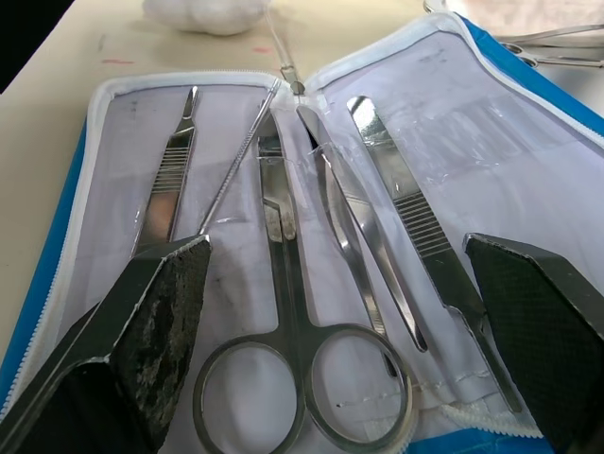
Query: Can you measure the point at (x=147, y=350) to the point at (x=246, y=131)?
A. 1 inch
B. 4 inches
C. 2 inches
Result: B. 4 inches
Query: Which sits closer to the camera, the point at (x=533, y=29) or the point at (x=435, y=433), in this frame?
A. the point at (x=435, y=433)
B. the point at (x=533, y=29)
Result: A. the point at (x=435, y=433)
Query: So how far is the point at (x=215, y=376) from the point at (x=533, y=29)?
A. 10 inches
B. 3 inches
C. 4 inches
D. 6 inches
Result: A. 10 inches
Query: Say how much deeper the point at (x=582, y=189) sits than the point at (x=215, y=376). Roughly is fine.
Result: 1 inch
